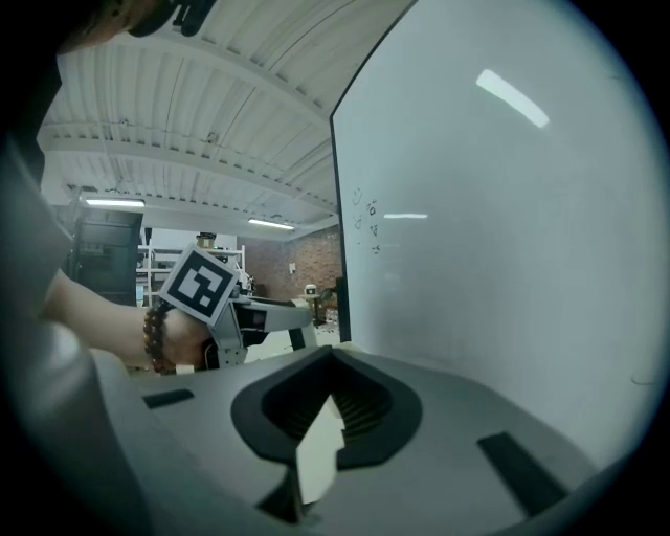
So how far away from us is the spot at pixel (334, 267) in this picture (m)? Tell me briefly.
Maybe 3.75 metres.
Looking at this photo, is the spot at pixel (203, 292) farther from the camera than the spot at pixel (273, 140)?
No.
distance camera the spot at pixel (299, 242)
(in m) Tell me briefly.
Around 4.34 metres.
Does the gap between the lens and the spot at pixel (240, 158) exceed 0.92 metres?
Yes.
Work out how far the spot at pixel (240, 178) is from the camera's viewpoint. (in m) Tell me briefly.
I'd say 2.08 metres.
